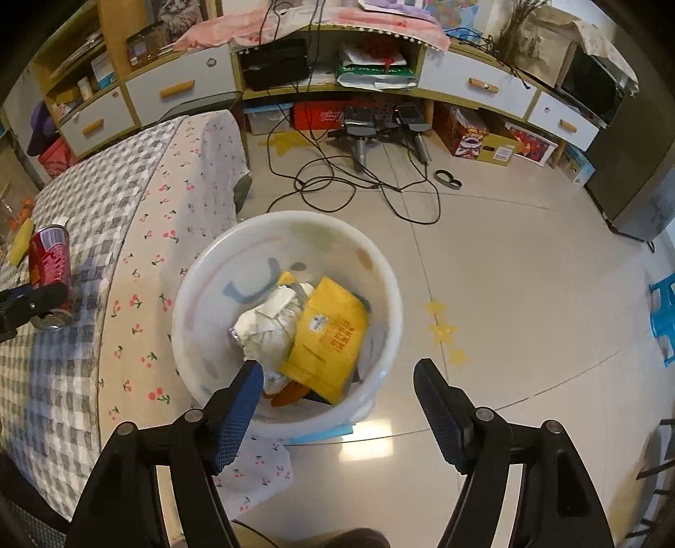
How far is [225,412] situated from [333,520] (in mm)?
456

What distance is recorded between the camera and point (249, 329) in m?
0.235

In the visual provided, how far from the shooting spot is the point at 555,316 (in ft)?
1.709

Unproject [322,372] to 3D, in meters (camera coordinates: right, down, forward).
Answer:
(-0.013, 0.062, 0.209)

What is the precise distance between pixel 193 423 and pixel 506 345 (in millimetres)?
601

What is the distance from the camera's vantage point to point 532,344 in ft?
1.604

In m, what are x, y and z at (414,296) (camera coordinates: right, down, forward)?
(0.158, -0.002, 0.527)

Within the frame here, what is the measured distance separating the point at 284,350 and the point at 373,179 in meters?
0.606

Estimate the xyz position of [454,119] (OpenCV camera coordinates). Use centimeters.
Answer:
(39.6, -61.0, 67.3)

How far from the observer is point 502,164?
0.759 metres

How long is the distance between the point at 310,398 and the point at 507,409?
0.451 meters

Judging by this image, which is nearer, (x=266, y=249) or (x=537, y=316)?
(x=266, y=249)

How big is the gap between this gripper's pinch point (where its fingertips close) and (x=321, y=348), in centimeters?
9.2

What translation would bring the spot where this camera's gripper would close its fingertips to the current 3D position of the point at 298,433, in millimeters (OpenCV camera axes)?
(-27, 52, 21)

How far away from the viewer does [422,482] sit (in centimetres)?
37.6

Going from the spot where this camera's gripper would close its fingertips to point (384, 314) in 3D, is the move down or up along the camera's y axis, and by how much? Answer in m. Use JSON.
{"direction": "up", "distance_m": 0.023}

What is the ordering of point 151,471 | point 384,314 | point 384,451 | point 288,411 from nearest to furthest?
1. point 151,471
2. point 384,314
3. point 288,411
4. point 384,451

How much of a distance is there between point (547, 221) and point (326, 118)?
842mm

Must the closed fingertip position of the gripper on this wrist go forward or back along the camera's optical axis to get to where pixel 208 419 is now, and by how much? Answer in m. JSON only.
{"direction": "back", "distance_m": 0.059}

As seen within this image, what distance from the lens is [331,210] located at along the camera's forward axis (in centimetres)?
61.4

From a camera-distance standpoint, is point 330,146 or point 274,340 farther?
point 330,146

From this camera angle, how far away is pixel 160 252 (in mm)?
197

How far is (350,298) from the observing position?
264 millimetres

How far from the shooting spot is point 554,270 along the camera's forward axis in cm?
58.1

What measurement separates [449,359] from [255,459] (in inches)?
15.53

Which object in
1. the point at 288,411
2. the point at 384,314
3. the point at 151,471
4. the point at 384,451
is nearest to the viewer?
the point at 151,471
